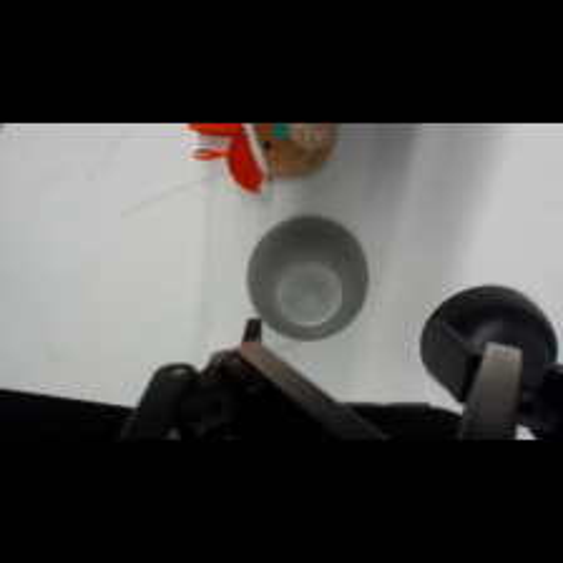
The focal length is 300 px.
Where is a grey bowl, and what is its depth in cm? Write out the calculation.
Position in the image: (307, 277)
Edge pixels: (266, 236), (351, 321)
Size in the image = √((351 - 266)² + (321 - 236)²) = 120 px
Real size ≈ 16.4 cm
Depth = focal length · real size / size in the image = 300 · 16.4 / 120 = 41.0 cm
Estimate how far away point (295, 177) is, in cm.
40.9
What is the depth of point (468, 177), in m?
0.402
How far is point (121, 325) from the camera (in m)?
0.479
